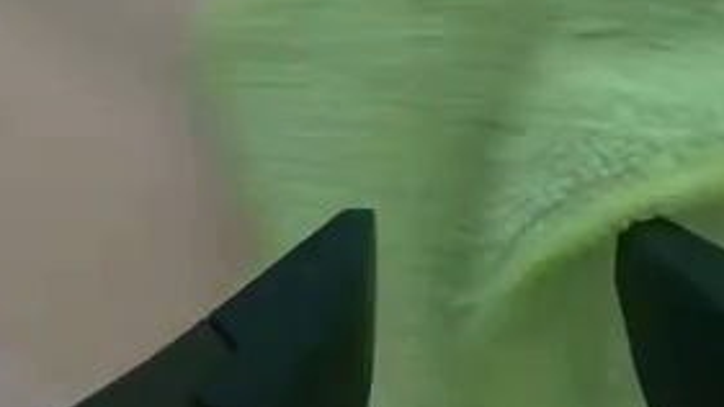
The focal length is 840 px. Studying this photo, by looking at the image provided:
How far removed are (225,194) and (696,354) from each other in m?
0.09

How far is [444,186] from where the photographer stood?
0.449 feet

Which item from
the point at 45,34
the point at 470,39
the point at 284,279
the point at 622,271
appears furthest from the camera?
the point at 45,34

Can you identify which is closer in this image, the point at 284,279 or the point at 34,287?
the point at 284,279

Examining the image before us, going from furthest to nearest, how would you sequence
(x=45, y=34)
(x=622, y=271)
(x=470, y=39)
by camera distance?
(x=45, y=34) > (x=470, y=39) > (x=622, y=271)

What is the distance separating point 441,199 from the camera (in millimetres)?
137

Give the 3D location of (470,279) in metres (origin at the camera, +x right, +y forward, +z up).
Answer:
(0.018, 0.137, -0.012)

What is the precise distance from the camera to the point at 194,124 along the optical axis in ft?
0.50

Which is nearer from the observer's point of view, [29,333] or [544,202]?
[544,202]

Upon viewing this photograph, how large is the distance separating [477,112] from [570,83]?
0.053 feet

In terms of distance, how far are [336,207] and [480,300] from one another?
2.9 cm

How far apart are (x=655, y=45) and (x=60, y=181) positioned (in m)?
0.11

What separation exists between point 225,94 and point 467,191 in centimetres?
4.6

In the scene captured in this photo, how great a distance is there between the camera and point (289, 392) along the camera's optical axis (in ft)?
0.21

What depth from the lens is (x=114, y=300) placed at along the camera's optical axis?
0.536ft

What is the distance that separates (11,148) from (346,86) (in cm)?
6.8

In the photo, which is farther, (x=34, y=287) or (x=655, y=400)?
(x=34, y=287)

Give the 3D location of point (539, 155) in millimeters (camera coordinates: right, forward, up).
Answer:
(27, 125, 7)

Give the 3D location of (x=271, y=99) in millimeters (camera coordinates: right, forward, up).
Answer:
(-15, 144, 18)

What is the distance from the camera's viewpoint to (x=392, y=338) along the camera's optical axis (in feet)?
0.47

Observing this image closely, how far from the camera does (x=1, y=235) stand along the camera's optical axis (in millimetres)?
168

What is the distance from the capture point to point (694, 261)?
0.286 ft

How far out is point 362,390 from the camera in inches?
3.71
